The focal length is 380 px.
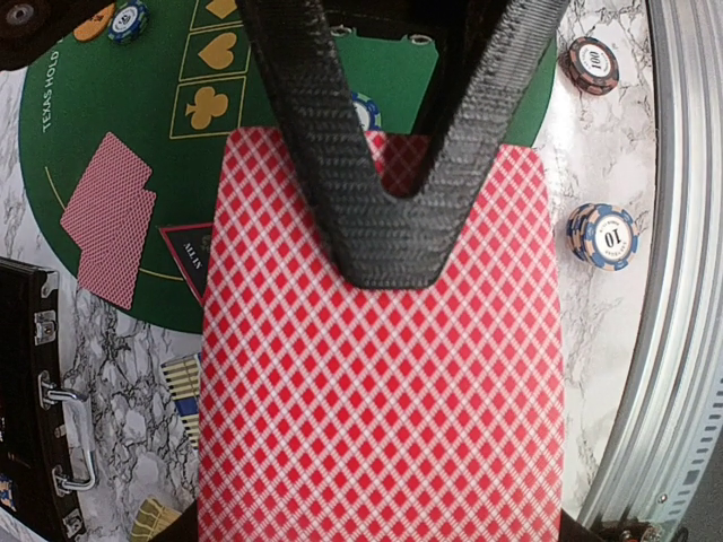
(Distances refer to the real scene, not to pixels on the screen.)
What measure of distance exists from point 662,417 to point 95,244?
18.26 inches

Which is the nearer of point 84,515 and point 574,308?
point 574,308

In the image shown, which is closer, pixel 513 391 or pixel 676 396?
pixel 513 391

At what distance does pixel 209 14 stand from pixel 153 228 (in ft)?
0.558

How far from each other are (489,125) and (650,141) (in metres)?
0.256

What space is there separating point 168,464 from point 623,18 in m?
0.509

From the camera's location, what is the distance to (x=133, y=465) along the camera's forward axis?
25.5cm

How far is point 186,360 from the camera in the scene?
0.225 m

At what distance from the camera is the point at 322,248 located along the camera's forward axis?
0.060 m

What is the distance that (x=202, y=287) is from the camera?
0.227 m

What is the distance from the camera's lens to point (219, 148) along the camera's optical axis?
23.1cm

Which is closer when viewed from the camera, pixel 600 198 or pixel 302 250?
pixel 302 250

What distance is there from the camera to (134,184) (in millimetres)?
237

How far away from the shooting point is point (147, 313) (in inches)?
9.54

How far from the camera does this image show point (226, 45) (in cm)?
22.6

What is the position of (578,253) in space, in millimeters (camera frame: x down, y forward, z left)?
(-16, 215, -133)

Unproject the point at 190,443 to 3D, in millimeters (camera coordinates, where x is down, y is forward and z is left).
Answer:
(125, 249, 135)
